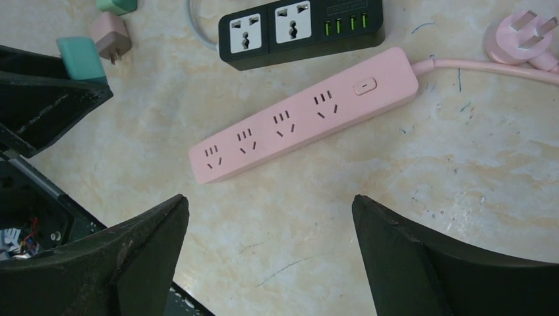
Question: Would a gripper moving from the black power strip at (x=286, y=31) to the pink power strip at (x=373, y=87) need to go rightward in the frame?
Answer: yes

Question: In the camera's view, shifting the gripper which way, left or right, would narrow the sideways gap to the plug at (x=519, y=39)?
Answer: right

Question: After a horizontal flip of the picture, would the plug sit further to the right or left than the pink power strip at (x=373, y=87)?
Answer: left

Question: Sweeping your gaze down the frame from its upper edge, which would you notice first, the plug or the pink power strip at (x=373, y=87)?
Answer: the plug

